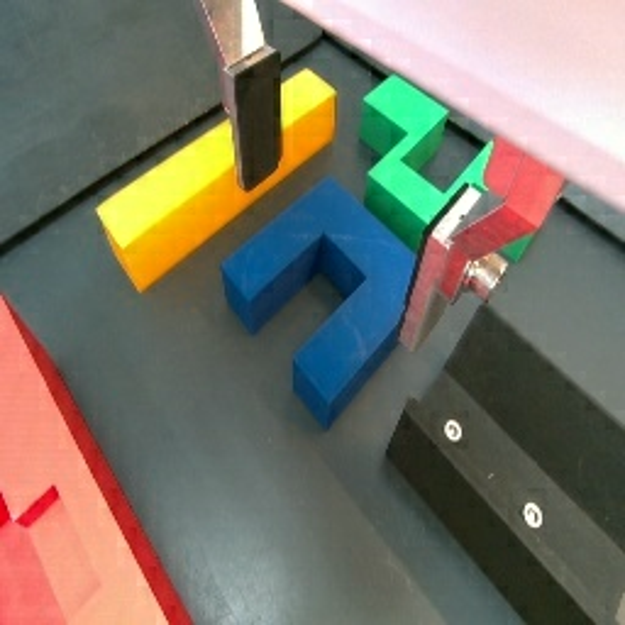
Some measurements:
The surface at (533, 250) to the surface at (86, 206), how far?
About 35.9 centimeters.
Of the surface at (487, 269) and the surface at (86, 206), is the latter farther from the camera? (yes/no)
Yes.
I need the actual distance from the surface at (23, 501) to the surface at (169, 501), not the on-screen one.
About 7.1 centimeters.
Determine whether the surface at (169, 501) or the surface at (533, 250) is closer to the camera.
The surface at (169, 501).
